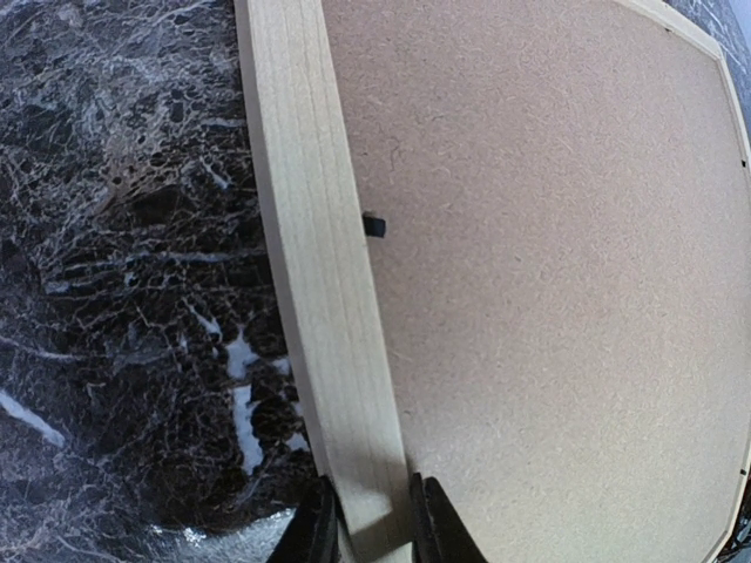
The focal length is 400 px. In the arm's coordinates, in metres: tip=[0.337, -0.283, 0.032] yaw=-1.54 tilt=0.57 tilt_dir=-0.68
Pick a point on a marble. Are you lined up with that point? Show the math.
Marble: at (153, 428)
Spot straight below the gripper: (375, 495)
Offset right in the picture ≈ -0.055 m
Offset up in the picture ≈ 0.017 m
Picture right, in the arm's axes = (cos(yaw), sin(yaw)) = (cos(-1.54), sin(-1.54)) = (0.031, -1.000)
Picture up, in the arm's axes = (-sin(yaw), cos(yaw)) = (1.000, 0.031)
Move = offset right × picture right + offset up × picture up = -0.055 × (0.031, -1.000) + 0.017 × (1.000, 0.031) = (0.015, 0.056) m
Goal = tip + move = (0.337, -0.283) + (0.015, 0.056) = (0.352, -0.227) m
Distance to move = √(0.015² + 0.056²) = 0.058 m
Lined up (within 0.02 m)? 0.058 ≥ 0.02, so no
